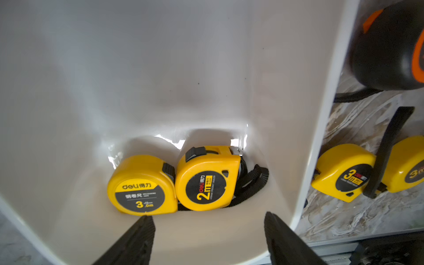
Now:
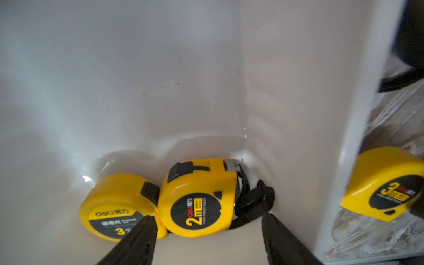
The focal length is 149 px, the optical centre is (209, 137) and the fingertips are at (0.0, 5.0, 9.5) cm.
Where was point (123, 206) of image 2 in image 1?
[147, 180]
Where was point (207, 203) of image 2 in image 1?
[215, 180]
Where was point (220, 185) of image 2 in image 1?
[227, 165]
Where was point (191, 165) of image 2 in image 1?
[204, 149]
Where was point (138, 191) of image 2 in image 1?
[160, 168]
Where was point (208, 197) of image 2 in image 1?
[217, 175]
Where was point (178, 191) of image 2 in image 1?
[194, 169]
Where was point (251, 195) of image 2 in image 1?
[249, 176]
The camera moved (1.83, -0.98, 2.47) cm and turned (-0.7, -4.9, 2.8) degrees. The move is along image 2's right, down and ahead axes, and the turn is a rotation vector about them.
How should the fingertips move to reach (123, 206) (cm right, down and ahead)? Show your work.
Match in image 1: (147, 180)
Lens distortion: small
With the camera's turn undone = (147, 180) rotated by (0.7, 4.9, -2.8) degrees = (164, 179)
Disparity in x = 164 - 123 = 41 px
Pixels from centre = 164 - 209 = -45 px
Depth = (focal length * move right - pixels from centre * move ahead) / disparity = (149 * 1.83 - (-45) * 2.47) / 41 = (272.67 - (-111.15)) / 41 = 383.82 / 41 = 9.4 cm
Right of the camera ≈ -5.4 cm
Down from the camera ≈ 4.0 cm
From the fingertips = (right, down, depth) - fingertips = (-5.4, 4.0, 9.4) - (0.0, 5.0, 9.5) = (-5.4, -1.0, -0.1) cm
Is that point where the fingertips would close? no
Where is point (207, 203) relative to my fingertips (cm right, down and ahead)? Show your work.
Match in image 1: (215, 180)
Lens distortion: small
With the camera's turn undone = (215, 180) rotated by (0.7, 4.9, -2.8) degrees = (230, 178)
Disparity in y = 178 - 203 = -25 px
Pixels from centre = 178 - 137 = 41 px
Depth = (focal length * move down - pixels from centre * move ahead) / disparity = (149 * (-0.98) - 41 * 2.47) / (-25) = (-146.02 - 101.27) / (-25) = -247.29 / (-25) = 9.9 cm
Right of the camera ≈ -0.2 cm
Down from the camera ≈ 4.1 cm
From the fingertips = (right, down, depth) - fingertips = (-0.2, 4.1, 9.9) - (0.0, 5.0, 9.5) = (-0.2, -0.9, 0.4) cm
Is that point where the fingertips would close? maybe
